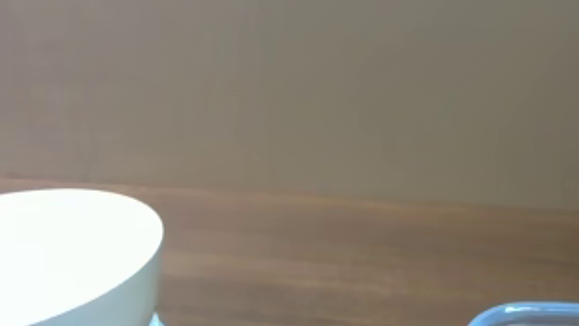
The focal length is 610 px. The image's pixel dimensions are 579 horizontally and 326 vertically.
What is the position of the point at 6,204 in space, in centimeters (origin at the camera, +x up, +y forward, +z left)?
(-2.8, 42.2, 17.5)

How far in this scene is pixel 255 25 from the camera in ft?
2.009

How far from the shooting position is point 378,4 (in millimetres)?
568

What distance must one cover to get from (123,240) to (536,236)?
354 mm

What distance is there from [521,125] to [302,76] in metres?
0.218

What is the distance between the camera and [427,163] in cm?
60.6

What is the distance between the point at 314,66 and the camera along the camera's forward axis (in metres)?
0.608

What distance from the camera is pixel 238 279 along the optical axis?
0.507 meters

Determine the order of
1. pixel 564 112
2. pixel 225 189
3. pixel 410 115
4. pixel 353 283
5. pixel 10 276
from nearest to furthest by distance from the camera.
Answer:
pixel 10 276, pixel 353 283, pixel 564 112, pixel 410 115, pixel 225 189

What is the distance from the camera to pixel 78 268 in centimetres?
42.2

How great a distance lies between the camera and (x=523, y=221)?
1.837 ft

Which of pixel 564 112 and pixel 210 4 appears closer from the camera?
pixel 564 112

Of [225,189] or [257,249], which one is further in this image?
[225,189]

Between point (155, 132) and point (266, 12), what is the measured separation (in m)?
0.184

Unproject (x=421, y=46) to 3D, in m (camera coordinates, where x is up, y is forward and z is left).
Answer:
(0.109, 0.568, -0.124)

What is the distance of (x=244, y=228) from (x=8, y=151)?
32.2 centimetres

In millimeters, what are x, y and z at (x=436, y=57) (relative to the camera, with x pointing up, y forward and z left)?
(99, 567, -138)

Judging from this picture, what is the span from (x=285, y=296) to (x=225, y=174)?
0.766 ft

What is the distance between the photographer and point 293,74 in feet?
2.025

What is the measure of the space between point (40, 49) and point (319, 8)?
0.987ft

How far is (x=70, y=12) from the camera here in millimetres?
668

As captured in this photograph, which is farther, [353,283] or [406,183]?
[406,183]

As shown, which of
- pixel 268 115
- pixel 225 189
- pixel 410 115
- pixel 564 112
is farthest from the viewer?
pixel 225 189
